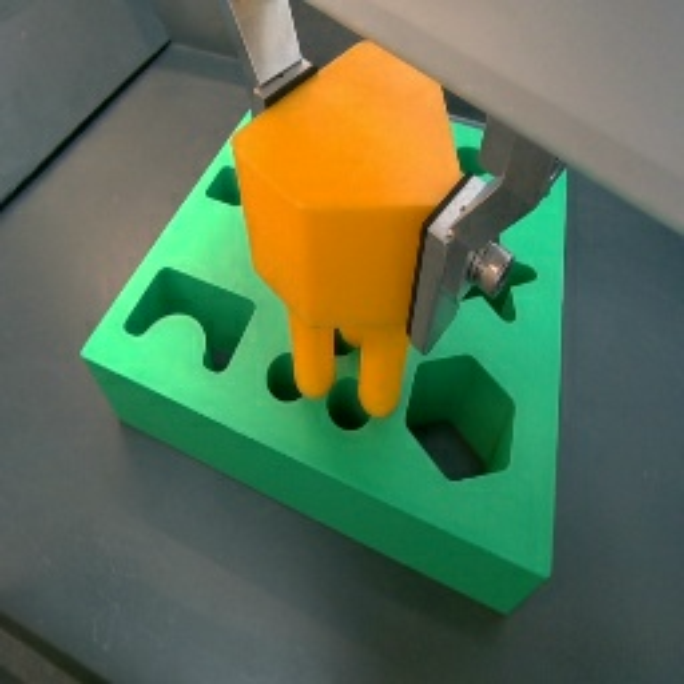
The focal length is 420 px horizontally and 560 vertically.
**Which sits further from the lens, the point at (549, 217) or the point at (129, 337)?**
the point at (549, 217)

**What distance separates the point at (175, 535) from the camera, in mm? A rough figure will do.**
214 millimeters

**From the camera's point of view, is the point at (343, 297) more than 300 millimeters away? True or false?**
false

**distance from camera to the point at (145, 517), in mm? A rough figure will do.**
218 millimeters

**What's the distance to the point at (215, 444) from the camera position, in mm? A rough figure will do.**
208 millimeters

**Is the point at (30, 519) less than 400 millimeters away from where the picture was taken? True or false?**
true

